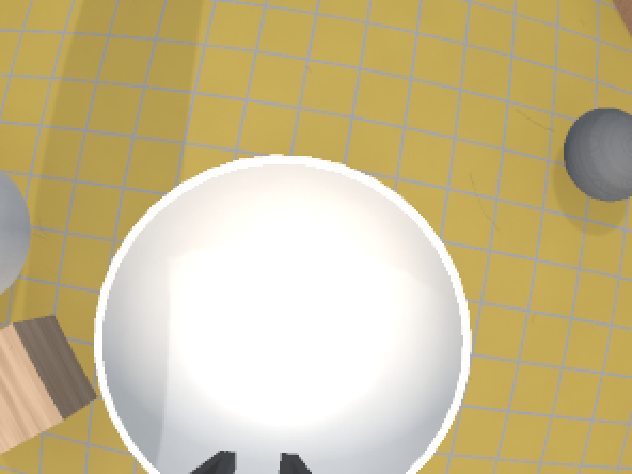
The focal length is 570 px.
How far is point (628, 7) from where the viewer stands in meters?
0.25

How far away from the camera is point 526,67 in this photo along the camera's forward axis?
10.17 inches

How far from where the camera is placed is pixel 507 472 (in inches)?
9.72

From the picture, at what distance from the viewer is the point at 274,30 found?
0.25 meters

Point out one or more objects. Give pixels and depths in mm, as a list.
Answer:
- cube [18,385]: 197 mm
- bowl [282,334]: 242 mm
- ball [609,154]: 217 mm

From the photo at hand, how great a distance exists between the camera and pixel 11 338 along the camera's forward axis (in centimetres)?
19.8

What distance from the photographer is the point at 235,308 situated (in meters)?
0.24

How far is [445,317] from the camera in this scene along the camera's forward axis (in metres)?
0.21

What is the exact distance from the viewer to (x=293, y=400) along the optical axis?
0.24 metres

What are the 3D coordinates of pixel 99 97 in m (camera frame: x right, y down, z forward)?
(-0.100, -0.066, 0.248)
